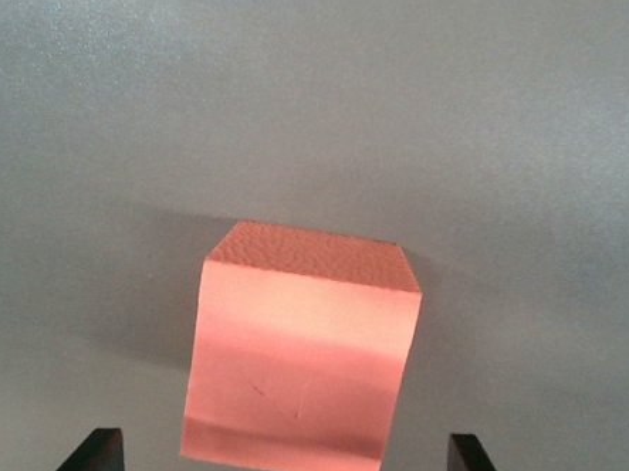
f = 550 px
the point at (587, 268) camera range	20.3cm.
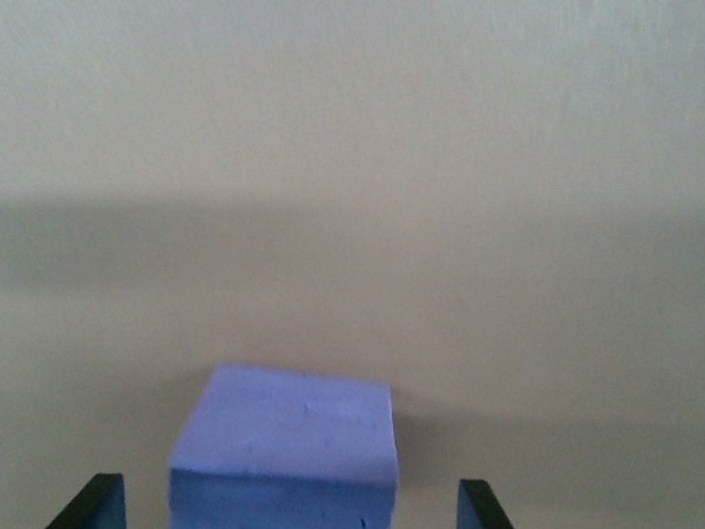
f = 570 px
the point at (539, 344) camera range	19.1cm.
